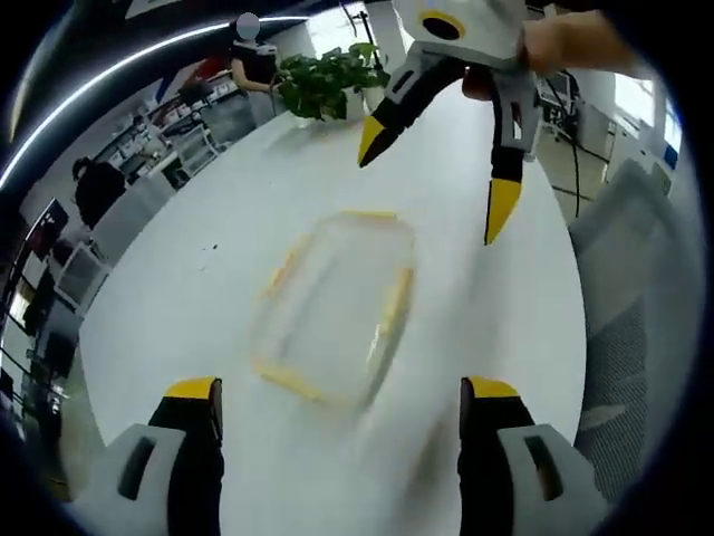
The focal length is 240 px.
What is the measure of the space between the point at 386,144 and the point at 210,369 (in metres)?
0.317

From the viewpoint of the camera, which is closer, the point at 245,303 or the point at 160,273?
the point at 245,303

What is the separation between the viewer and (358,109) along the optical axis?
636mm

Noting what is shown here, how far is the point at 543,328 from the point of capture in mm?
180

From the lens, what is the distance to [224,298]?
0.303 metres

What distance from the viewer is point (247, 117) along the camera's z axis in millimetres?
1809

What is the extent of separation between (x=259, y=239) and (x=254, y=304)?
5.08 inches

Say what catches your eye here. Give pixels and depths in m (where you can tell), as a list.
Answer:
- grey mesh chair (630,346)
- clear plastic container (336,307)
- potted plant (324,84): 0.512 m
- white table (212,235): 0.424 m

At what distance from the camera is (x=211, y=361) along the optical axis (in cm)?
24.3

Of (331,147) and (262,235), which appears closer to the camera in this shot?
(262,235)

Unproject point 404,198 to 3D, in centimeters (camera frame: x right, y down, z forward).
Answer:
(8.1, -11.2, 35.2)

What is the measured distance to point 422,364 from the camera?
0.198 metres

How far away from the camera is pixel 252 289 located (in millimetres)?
301

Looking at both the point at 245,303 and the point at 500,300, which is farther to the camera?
the point at 245,303

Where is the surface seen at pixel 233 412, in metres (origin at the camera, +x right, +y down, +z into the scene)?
(-0.128, 0.153, 0.197)

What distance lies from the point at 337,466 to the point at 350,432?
3.6 centimetres

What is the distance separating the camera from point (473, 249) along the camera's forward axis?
10.40 inches

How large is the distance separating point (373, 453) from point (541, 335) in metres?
0.199
